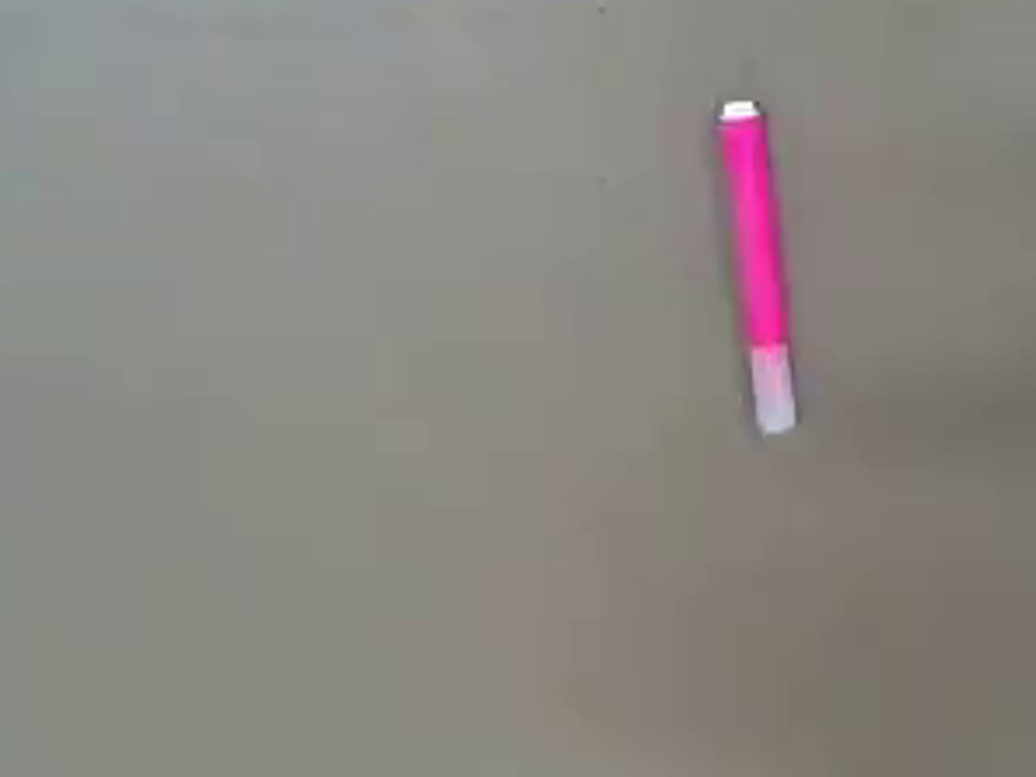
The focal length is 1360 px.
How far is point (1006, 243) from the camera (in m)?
0.545
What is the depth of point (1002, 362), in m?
0.558
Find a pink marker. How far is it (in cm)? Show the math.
Position in the image: (747, 141)
Endpoints: (741, 101), (777, 432)
Apparent size = √((777 - 741)² + (432 - 101)²) = 333 px
Actual size ≈ 13.4 cm
Depth = focal length × actual size / apparent size = 1360 × 13.4 / 333 = 54.7 cm
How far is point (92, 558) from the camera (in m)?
0.583
